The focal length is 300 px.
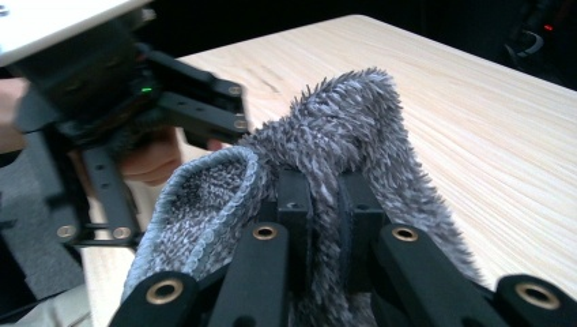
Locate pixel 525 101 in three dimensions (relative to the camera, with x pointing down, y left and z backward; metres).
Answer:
(-0.082, -0.314, -0.387)

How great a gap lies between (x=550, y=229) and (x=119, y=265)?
1.148ft

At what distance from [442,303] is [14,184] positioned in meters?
1.76

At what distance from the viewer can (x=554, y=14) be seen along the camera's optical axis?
1355 millimetres

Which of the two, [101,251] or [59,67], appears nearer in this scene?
[59,67]

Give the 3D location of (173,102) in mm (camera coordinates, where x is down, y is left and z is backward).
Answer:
(-32, 61, -159)

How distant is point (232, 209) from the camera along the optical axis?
0.301 feet

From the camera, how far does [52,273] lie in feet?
3.26

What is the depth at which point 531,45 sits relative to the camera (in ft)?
4.71

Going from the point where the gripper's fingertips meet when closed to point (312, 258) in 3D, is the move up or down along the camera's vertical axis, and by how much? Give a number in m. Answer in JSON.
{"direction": "down", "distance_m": 0.020}

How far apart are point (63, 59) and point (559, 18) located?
1927 millimetres

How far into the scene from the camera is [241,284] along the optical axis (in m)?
0.05

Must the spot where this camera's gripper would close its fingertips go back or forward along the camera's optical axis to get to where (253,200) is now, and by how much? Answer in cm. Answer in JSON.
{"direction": "back", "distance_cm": 2.0}

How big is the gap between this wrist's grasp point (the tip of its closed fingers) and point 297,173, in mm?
22

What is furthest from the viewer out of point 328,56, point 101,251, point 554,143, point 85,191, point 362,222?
point 328,56

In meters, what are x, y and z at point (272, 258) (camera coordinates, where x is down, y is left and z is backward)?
(0.019, 0.003, -0.060)

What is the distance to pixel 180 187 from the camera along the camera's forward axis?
0.10m

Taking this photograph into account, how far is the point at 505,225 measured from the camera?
247 millimetres

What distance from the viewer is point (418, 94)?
40.5 cm

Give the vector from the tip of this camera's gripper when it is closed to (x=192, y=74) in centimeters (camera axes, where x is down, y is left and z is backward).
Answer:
(-5.6, 6.2, -5.1)

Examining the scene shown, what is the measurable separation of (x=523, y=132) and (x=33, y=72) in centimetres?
43.4

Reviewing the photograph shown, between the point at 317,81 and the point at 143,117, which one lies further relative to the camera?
the point at 317,81

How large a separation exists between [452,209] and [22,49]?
11.76 inches

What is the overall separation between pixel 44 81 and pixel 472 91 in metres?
0.46

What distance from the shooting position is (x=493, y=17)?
125.6cm

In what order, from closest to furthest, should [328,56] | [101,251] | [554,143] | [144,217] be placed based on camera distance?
1. [101,251]
2. [144,217]
3. [554,143]
4. [328,56]

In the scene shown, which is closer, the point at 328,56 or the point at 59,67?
the point at 59,67
